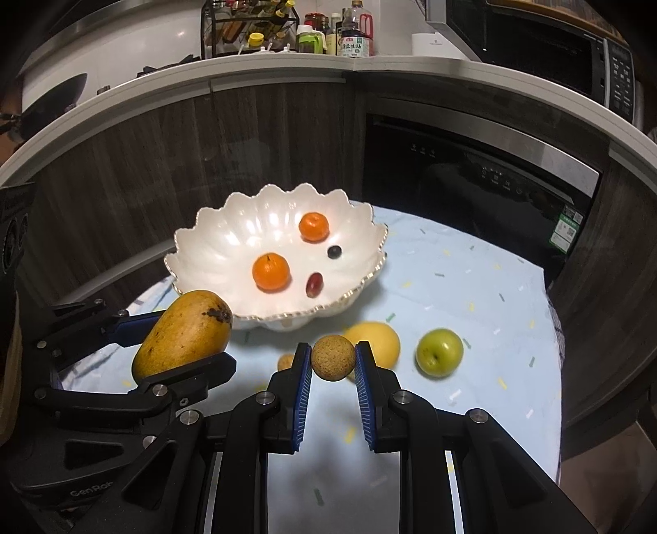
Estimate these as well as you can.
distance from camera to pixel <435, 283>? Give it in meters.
Somewhere near 0.329 m.

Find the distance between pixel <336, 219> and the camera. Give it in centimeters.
Somewhere near 38.6 cm.

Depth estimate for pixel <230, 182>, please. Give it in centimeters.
Roughly 53.0 cm.

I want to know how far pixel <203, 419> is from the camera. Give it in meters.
I'd estimate 0.067 m.

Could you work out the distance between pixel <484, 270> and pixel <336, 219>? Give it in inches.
It comes to 9.8 in.

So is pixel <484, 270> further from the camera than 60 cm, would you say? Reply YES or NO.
NO

